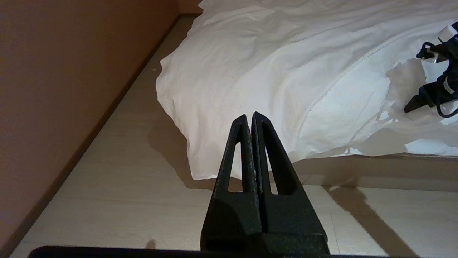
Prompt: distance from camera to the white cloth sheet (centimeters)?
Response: 57.3

